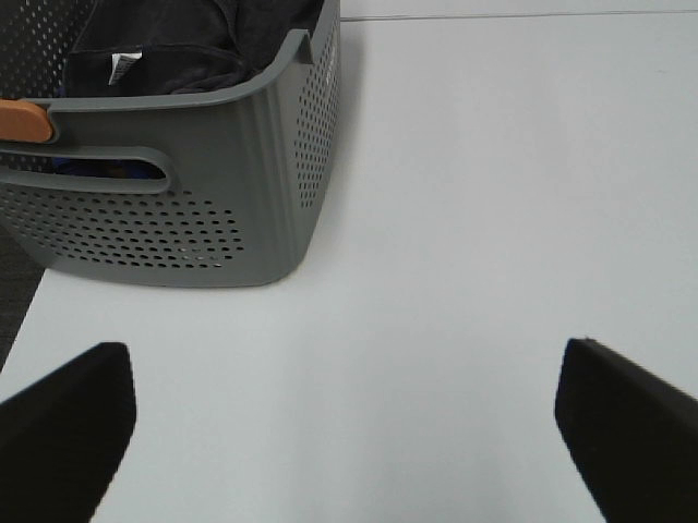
1. If you want to line up with the orange handle grip @ 23,120, is it a left or a right move?
Left.
2. to point at the towel @ 185,39 how must the gripper move in left right and up down
13.8 cm to the left, 6.6 cm up.
3. Under 10 cm from my fingertips to the grey perforated basket @ 229,185?
No.
4. If the gripper moves 20 cm in the direction it points, is it still short of the towel @ 185,39, or not?
Yes.
5. Tell me whether the hand should shift up or down, as the wrist camera sees it, to point at the orange handle grip @ 23,120.
Up.
6. Estimate how far from the lens the orange handle grip @ 23,120 is.
~27.6 cm.
